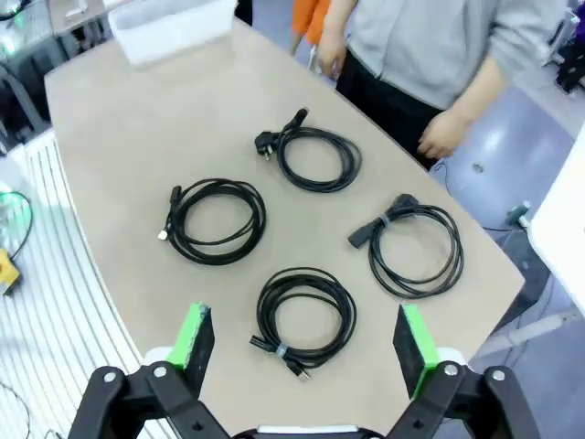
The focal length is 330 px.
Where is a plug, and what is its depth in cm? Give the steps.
Location: (265, 141)
Edges: (262, 155), (267, 130)
Span in pixels = √((267 − 262)² + (155 − 130)²) = 25 px
Real span ≈ 4.8 cm
Depth = focal length × real span ÷ span in pixels = 330 × 4.8 ÷ 25 = 63.4 cm
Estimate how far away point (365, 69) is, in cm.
75.5
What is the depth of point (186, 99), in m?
0.67
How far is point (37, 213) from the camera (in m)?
0.67
